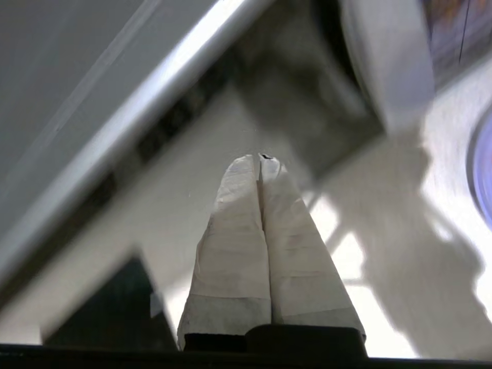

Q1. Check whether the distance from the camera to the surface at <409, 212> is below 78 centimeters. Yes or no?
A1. Yes

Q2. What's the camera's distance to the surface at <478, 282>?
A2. Approximately 29.2 centimeters

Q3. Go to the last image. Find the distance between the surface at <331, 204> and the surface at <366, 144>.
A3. Approximately 7.0 centimeters

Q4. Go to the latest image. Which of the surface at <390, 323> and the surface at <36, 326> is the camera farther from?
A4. The surface at <36, 326>

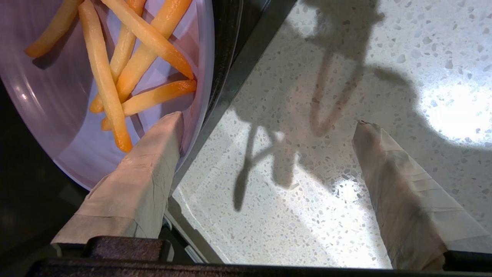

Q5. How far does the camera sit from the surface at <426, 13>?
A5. Approximately 13.6 centimeters

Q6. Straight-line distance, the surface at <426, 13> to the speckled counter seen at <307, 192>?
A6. Approximately 14.2 centimeters

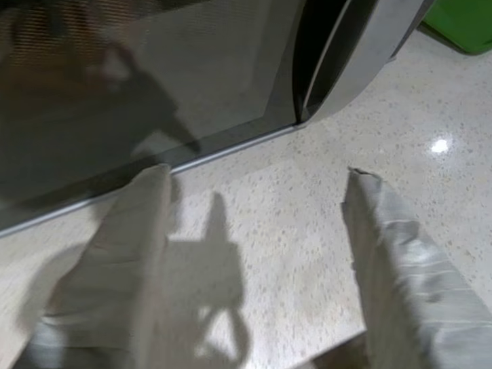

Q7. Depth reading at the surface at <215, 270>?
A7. Approximately 36.4 centimeters

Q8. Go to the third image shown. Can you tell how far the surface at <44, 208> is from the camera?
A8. Approximately 34.0 centimeters

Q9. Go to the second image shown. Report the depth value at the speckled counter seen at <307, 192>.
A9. Approximately 20.5 centimeters

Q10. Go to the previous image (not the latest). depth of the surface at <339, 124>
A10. Approximately 17.6 centimeters

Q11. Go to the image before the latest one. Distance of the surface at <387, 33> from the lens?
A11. Approximately 14.6 centimeters

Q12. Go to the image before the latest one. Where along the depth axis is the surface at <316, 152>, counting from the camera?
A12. Approximately 19.0 centimeters

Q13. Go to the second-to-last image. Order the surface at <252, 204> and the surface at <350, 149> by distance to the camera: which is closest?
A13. The surface at <350, 149>

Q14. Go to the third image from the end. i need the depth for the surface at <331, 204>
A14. Approximately 35.7 centimeters

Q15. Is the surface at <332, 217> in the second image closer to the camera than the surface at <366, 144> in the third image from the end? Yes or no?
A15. Yes

